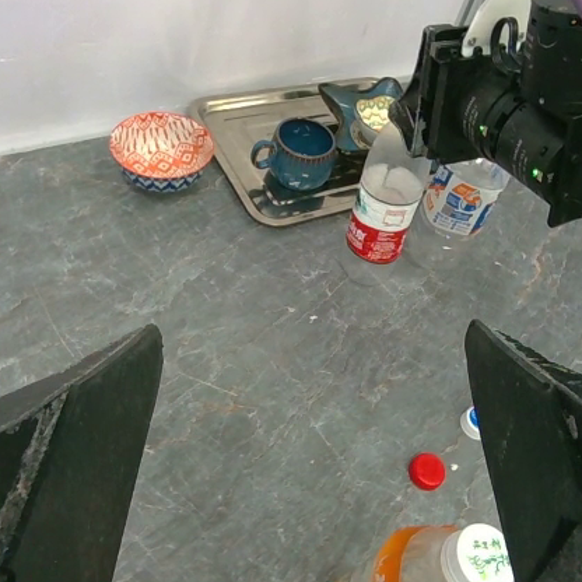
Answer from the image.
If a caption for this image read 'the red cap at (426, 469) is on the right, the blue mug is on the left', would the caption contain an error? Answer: no
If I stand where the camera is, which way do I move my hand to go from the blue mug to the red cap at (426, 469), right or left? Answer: right
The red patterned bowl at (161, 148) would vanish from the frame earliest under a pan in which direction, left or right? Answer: right
